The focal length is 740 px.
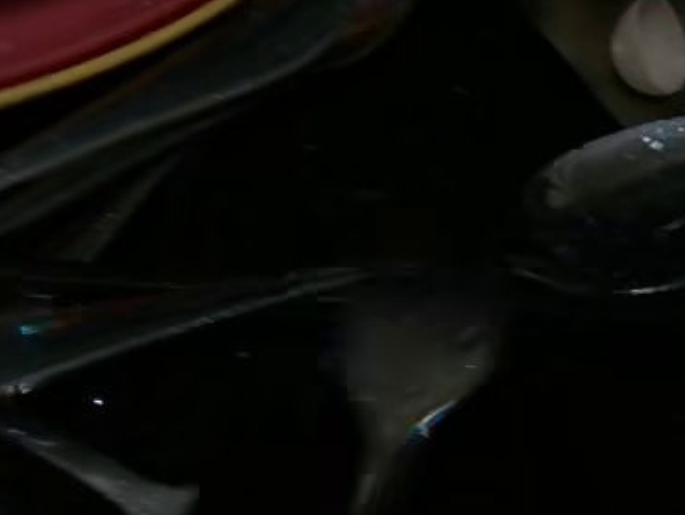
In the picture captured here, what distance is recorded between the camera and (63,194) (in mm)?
153

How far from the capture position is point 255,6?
179 millimetres

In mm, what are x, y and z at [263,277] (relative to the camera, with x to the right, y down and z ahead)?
(-10, 3, 95)

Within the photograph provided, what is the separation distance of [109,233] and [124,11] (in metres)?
0.05

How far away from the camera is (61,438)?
9.3cm

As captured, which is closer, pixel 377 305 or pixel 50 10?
pixel 377 305

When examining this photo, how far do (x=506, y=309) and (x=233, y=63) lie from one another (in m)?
0.10

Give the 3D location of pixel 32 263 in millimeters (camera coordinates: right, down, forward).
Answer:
(-63, 1, 154)

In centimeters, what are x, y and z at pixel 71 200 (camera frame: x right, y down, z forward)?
(-5.5, -1.1, 15.4)

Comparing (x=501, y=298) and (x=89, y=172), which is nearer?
(x=501, y=298)

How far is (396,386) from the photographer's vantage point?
0.292 ft

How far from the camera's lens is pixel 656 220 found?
0.10 meters

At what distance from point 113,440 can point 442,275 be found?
1.96 inches

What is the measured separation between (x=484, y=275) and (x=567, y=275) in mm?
13

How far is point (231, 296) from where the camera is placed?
9.3cm

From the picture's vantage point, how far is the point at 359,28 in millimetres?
175

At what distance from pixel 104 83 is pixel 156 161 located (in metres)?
0.02

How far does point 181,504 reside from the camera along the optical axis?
3.38 inches

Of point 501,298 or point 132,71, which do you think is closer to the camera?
point 501,298

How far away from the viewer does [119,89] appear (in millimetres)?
159
